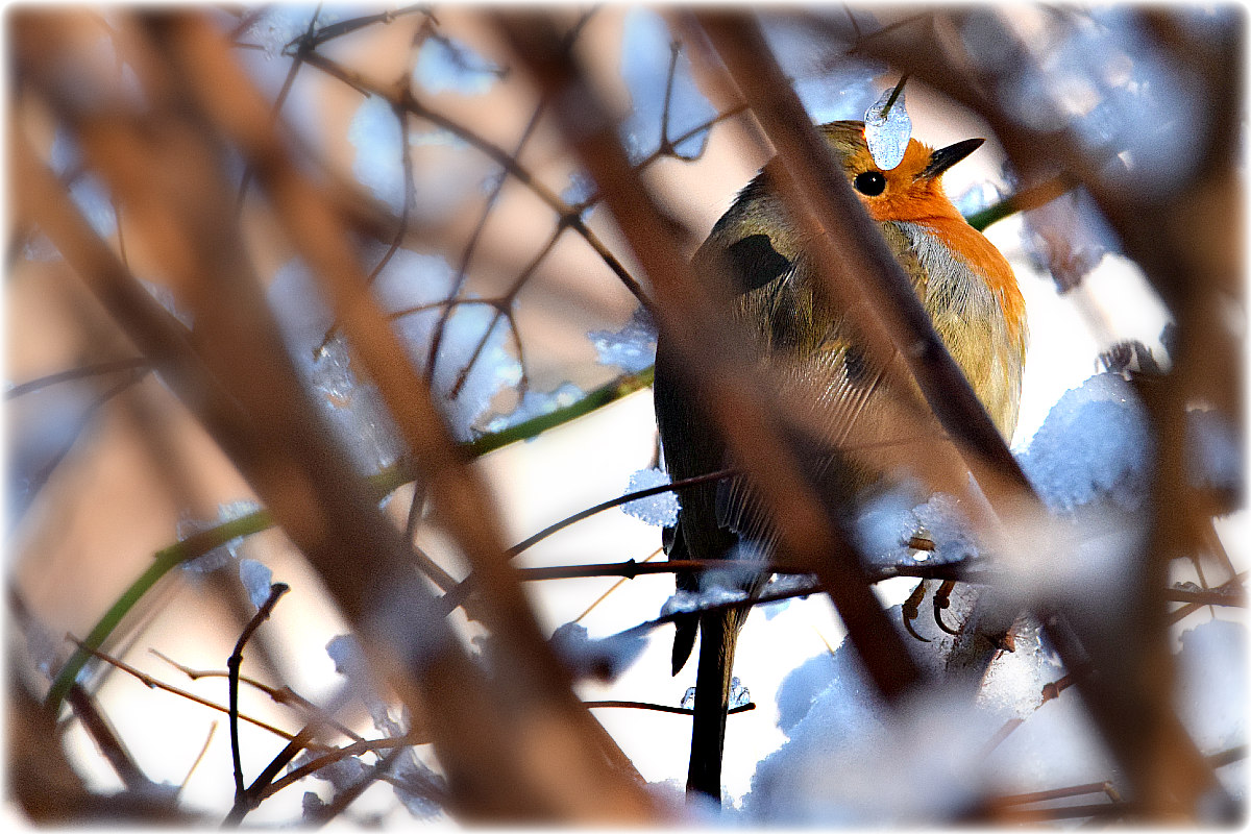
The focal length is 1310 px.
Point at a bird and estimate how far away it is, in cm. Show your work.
Position in the image: (818, 375)
Opposite edges: (688, 790), (969, 140)
Span in pixels = √((969 - 688)² + (790 - 140)²) = 708 px
Actual span ≈ 15.4 cm
Distance from the camera = focal length × actual span / span in pixels = 1310 × 15.4 / 708 = 28.5 cm
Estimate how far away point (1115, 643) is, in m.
0.140
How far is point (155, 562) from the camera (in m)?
0.218
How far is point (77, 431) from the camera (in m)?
0.224
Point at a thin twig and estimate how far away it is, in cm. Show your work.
Position in the image: (168, 687)
Opposite edges: (65, 637), (293, 737)
Span in pixels = √((293 - 65)² + (737 - 637)²) = 249 px
Actual span ≈ 4.3 cm
Distance from the camera = focal length × actual span / span in pixels = 1310 × 4.3 / 249 = 22.6 cm
